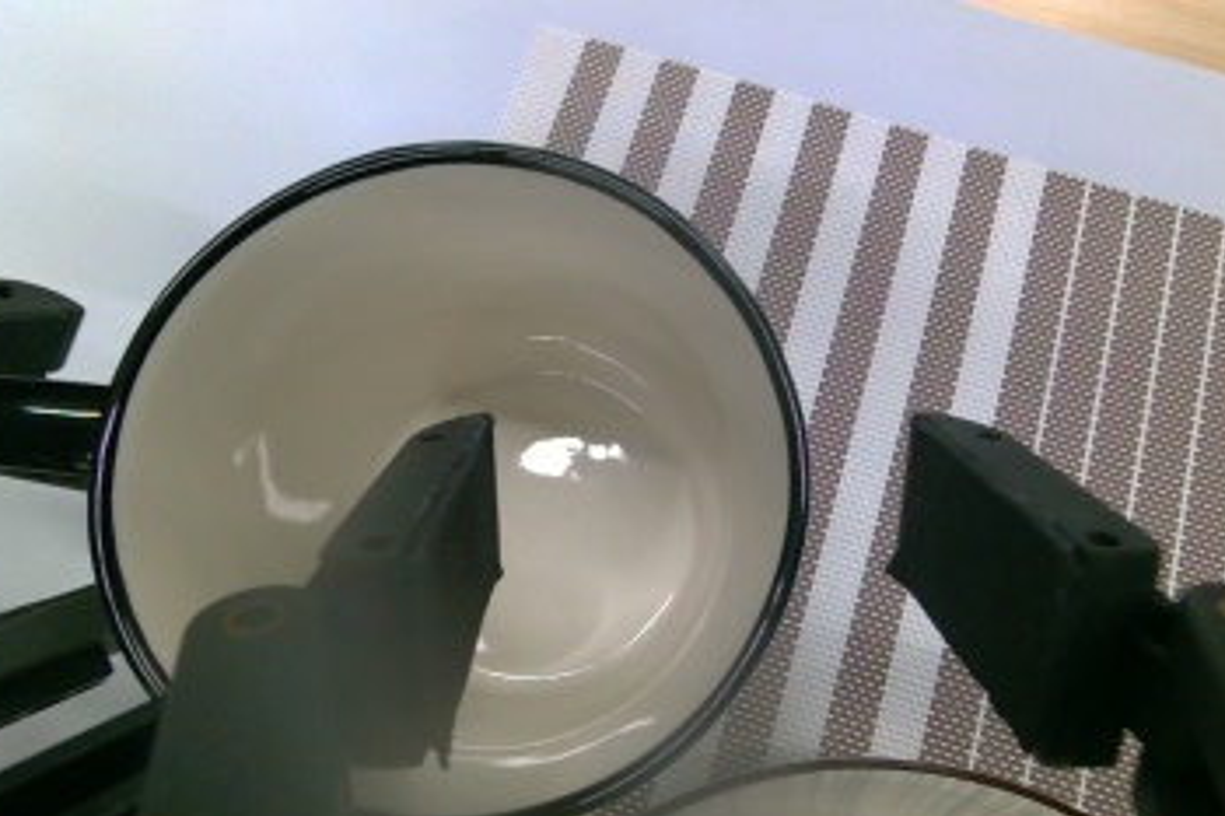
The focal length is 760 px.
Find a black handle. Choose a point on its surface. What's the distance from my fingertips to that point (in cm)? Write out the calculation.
Where the fingertips would meet: at (692, 464), depth ≈ 11.2 cm
Black handle: at (19, 425), depth ≈ 11.1 cm
Forward = object depth − fingertip depth = 11.1 − 11.2 = -0.1 cm
Right of the fingertips ≈ -9.9 cm
Down from the fingertips ≈ -0.6 cm
Straight-line distance = √(forward² + right² + down²) = √((-0.1)² + (-9.9)² + (-0.6)²) = 9.9 cm
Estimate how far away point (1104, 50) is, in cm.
22.0
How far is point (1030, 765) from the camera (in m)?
0.176
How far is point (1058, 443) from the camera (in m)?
0.193
